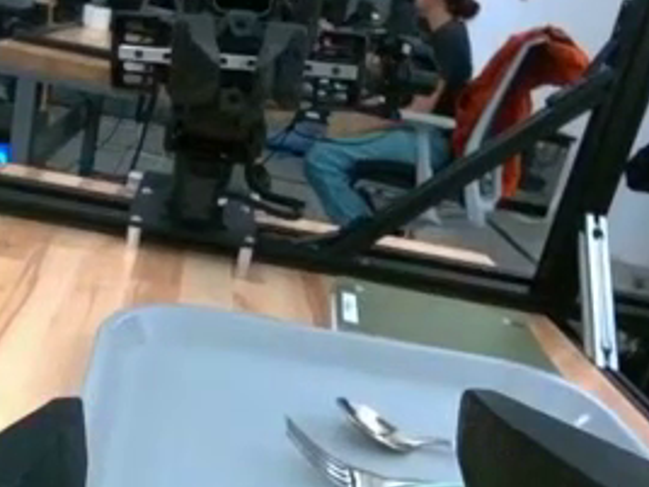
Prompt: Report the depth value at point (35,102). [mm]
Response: I'd say 2013mm.

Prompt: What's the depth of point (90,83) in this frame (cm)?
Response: The depth is 197.1cm.

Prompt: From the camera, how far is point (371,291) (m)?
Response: The depth is 0.753m.

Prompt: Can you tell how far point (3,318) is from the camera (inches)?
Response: The camera is 20.4in from point (3,318).

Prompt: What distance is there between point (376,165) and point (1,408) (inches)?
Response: Estimated: 107.1in.

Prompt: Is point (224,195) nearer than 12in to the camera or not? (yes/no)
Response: No

